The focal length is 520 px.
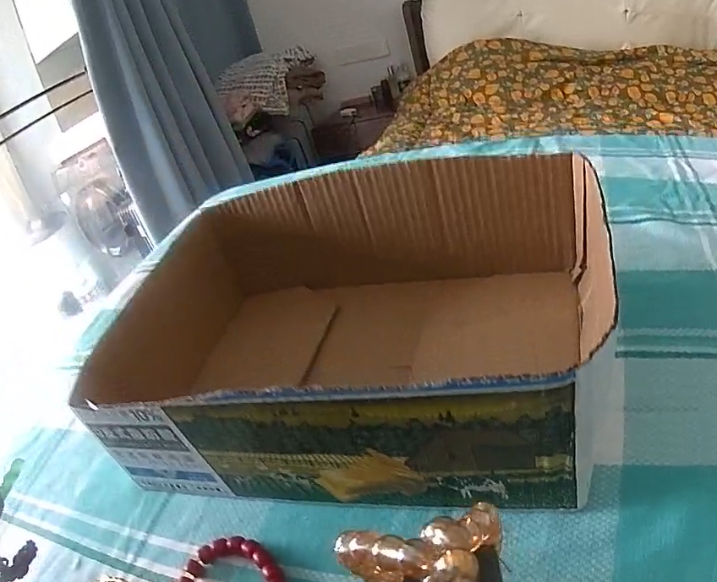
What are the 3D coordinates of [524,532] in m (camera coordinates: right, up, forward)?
(0.071, -0.104, 0.199)

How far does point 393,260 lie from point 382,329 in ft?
0.197

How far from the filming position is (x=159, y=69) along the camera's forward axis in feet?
5.416

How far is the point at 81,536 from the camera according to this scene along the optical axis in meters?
0.285

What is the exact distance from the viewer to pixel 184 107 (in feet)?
5.768

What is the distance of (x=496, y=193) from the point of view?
0.330m

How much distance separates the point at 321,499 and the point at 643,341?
205mm

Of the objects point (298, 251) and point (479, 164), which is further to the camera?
point (298, 251)

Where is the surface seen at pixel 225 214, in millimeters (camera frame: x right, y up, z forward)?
(-104, 63, 399)

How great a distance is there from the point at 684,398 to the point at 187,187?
5.887 feet

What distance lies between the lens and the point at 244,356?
375 millimetres

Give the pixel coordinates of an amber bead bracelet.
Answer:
[425, 550]

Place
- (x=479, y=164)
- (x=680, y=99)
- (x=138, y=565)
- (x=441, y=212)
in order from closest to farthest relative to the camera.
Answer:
(x=138, y=565) → (x=479, y=164) → (x=441, y=212) → (x=680, y=99)

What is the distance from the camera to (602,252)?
0.745ft

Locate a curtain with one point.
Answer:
[146, 30]

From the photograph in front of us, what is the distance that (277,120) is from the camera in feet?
7.424

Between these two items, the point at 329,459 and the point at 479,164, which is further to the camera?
the point at 479,164

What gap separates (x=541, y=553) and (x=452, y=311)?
18.4 cm

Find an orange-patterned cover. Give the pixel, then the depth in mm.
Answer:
(670, 89), 1544 mm

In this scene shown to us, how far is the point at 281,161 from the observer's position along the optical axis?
2.255 m
